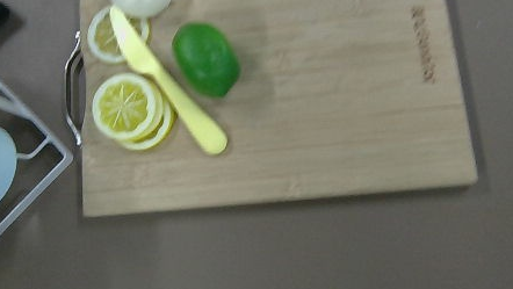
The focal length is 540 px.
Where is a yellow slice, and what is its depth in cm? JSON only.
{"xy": [128, 103], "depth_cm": 46.3}
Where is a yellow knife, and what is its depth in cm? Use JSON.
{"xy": [207, 132], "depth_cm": 45.3}
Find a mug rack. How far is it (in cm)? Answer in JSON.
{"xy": [44, 156], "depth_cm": 49.8}
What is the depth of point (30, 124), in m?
0.505
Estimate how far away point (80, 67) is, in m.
0.511
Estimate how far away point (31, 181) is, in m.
0.495
